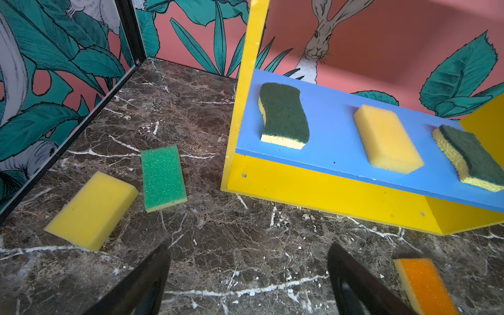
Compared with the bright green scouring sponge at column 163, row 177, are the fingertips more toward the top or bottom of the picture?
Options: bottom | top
bottom
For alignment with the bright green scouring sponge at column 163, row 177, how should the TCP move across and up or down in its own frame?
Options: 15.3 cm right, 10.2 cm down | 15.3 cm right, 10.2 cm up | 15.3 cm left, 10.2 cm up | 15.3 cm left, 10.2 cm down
15.3 cm left, 10.2 cm down
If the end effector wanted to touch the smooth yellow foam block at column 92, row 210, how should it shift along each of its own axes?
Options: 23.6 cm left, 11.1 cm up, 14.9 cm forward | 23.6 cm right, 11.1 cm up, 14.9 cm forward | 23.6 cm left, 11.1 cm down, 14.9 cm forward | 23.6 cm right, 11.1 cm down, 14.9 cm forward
23.6 cm left, 11.1 cm down, 14.9 cm forward
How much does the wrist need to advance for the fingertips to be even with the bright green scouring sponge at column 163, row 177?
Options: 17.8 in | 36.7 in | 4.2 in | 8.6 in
8.6 in
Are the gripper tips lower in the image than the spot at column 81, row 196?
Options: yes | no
yes
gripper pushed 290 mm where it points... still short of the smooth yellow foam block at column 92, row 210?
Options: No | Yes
No
